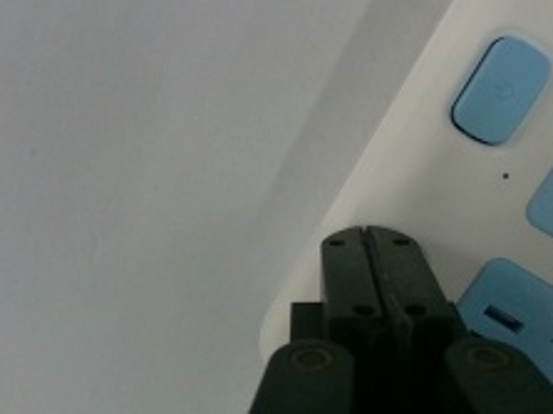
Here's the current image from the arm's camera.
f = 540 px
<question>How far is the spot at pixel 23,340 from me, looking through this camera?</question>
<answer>164 millimetres</answer>
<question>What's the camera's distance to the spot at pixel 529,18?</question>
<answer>92 millimetres</answer>
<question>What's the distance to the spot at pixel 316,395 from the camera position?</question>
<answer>63 millimetres</answer>
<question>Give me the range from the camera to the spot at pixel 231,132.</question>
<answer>138 millimetres</answer>
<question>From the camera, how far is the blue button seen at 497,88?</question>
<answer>94 millimetres</answer>
